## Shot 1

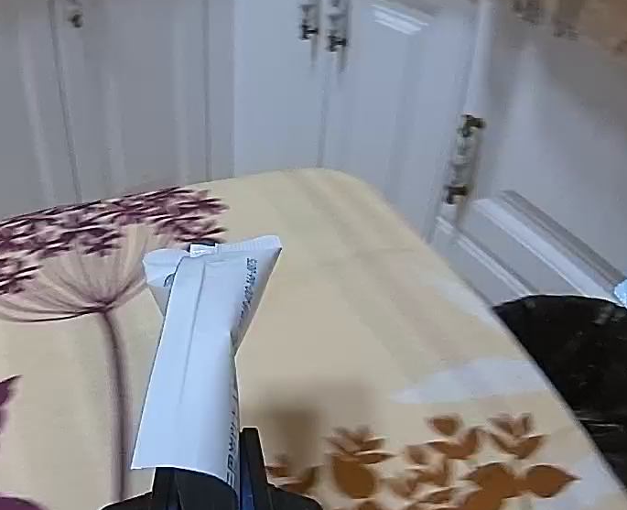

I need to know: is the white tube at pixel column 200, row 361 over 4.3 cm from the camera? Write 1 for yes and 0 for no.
1
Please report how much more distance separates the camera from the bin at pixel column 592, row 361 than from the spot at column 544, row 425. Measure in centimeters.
20.9
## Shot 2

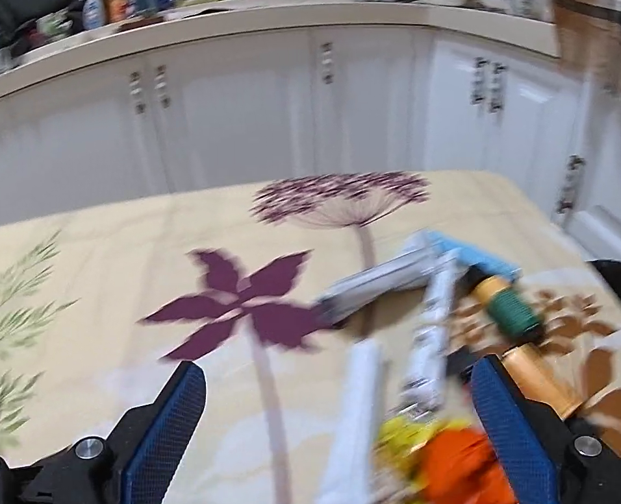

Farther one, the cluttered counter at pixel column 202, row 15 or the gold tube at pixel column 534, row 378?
cluttered counter
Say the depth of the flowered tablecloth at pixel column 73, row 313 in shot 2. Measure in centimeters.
26.6
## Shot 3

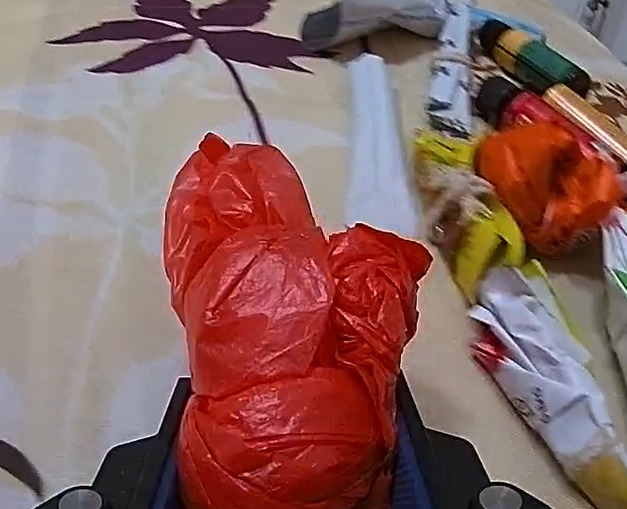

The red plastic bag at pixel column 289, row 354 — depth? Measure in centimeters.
9.3
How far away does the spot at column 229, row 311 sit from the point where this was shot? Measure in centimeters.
9.7
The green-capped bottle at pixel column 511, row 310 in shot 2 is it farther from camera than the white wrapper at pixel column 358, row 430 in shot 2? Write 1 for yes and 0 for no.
1
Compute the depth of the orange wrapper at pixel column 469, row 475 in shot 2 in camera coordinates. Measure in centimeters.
12.8
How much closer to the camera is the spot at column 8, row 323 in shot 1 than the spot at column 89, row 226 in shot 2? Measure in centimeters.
13.9
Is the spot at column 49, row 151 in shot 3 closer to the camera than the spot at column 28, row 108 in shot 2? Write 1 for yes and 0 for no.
1
